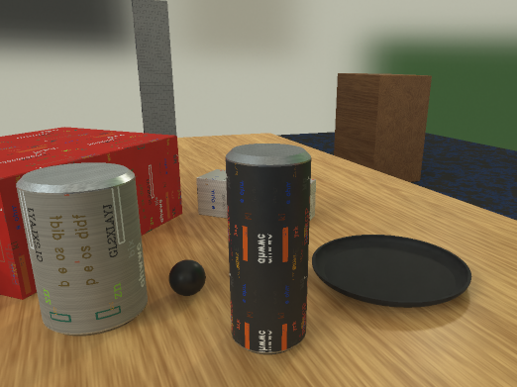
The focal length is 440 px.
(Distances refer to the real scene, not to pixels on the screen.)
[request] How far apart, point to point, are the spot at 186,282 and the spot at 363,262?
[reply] ~0.171 metres
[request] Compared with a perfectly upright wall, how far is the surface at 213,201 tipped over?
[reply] ~0°
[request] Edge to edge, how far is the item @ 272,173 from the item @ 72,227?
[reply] ~0.074 metres
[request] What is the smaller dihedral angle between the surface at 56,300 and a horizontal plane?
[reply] ~90°
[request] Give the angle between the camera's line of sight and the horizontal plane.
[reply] ~16°
